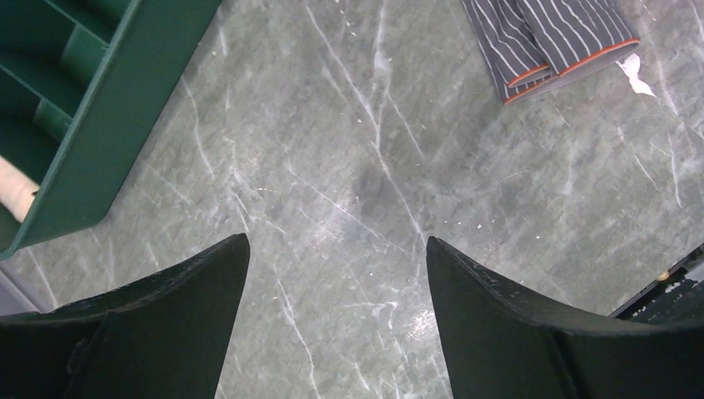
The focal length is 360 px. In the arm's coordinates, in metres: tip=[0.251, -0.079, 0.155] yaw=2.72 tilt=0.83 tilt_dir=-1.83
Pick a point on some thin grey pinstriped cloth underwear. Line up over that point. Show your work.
Thin grey pinstriped cloth underwear: at (550, 41)
Spot straight below the gripper: (374, 210)
Offset right in the picture: about 0.114 m
Offset up in the picture: about 0.113 m
Picture right, in the arm's axes = (cos(yaw), sin(yaw)) = (cos(2.72), sin(2.72)) = (-0.912, 0.409)
Picture up, in the arm's axes = (-sin(yaw), cos(yaw)) = (-0.409, -0.912)
Move = offset right * picture right + offset up * picture up = 0.114 * (-0.912, 0.409) + 0.113 * (-0.409, -0.912) = (-0.150, -0.056) m
Goal = tip + move = (0.251, -0.079) + (-0.150, -0.056) = (0.101, -0.135) m
Distance to move = sqrt((-0.150)^2 + (-0.056)^2) = 0.160 m
Lined up already (within 0.02 m)? 0.160 >= 0.02, so no
